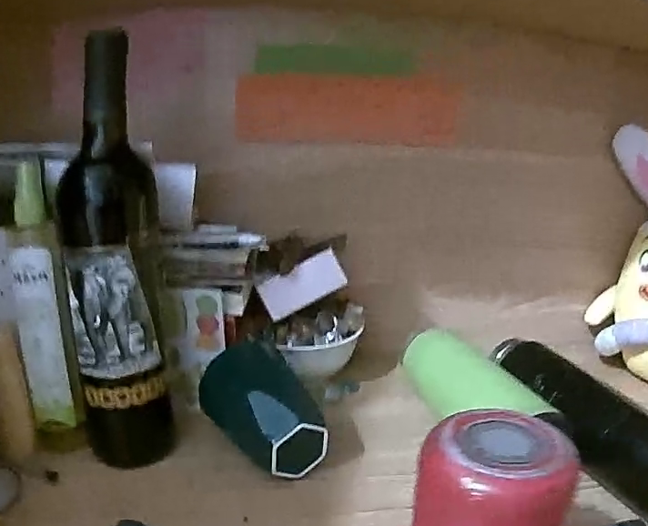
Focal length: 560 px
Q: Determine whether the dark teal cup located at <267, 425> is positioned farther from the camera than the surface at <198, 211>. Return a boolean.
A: False
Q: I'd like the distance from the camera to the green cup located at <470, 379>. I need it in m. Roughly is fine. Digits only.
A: 0.39
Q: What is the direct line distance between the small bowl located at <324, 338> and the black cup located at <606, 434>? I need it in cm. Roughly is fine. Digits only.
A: 24
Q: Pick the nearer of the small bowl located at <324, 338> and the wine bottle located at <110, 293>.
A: wine bottle
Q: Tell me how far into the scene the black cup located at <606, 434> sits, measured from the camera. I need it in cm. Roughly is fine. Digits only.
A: 33
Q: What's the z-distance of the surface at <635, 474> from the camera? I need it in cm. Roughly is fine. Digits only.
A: 30
